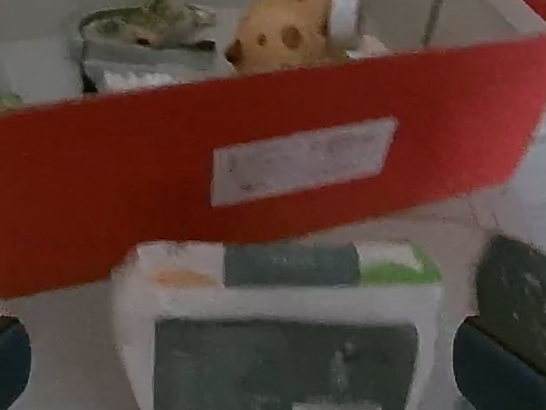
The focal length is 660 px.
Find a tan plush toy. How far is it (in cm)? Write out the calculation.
Pixel: (281, 32)
Opposite edges: (238, 26), (329, 14)
Span in the image = √((329 − 238)² + (26 − 14)²) = 92 px
True span ≈ 5.0 cm
Depth = focal length × true span ÷ span in the image = 660 × 5.0 ÷ 92 = 35.9 cm
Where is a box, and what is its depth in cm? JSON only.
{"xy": [61, 184], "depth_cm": 23.8}
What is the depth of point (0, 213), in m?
0.24
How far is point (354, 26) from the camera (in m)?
0.34
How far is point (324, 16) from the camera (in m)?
0.35
